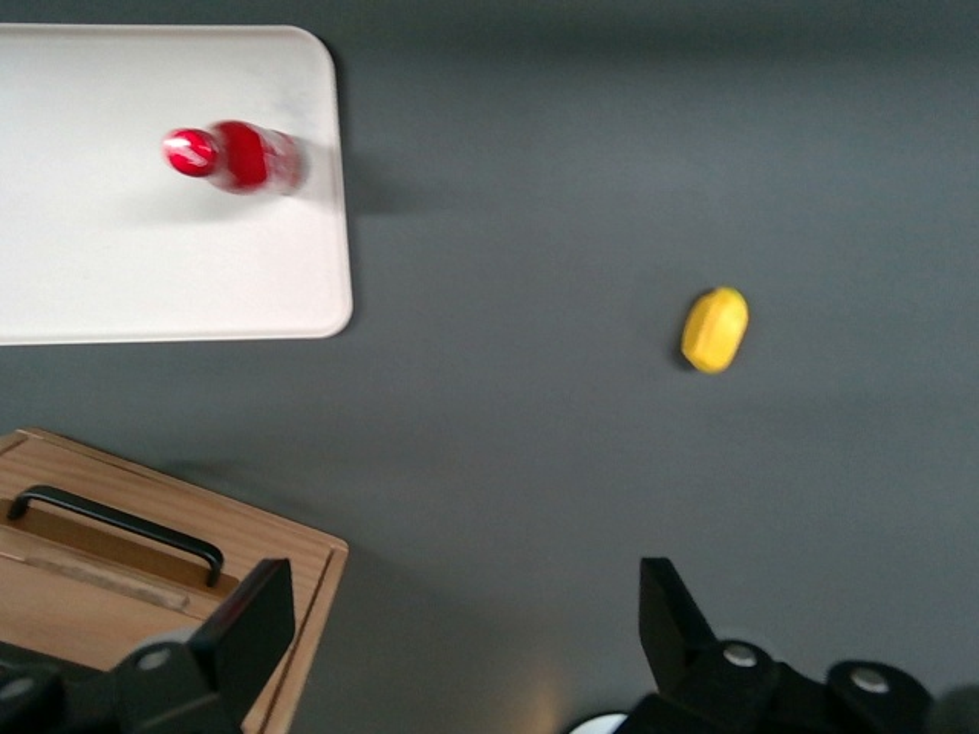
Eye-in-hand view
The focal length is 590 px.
Looking at this wrist-camera photo, should the end effector go up or down to be pointed right at the bottle?
up
